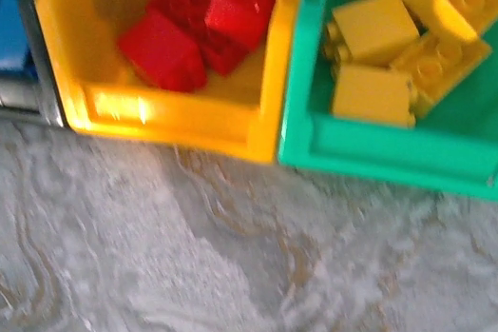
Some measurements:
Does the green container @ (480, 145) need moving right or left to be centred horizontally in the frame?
left
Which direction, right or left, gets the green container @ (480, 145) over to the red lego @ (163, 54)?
left
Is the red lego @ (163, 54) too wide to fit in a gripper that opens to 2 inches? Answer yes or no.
no
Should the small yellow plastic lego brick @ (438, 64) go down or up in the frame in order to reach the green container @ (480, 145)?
down
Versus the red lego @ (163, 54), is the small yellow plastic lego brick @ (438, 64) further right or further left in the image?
right
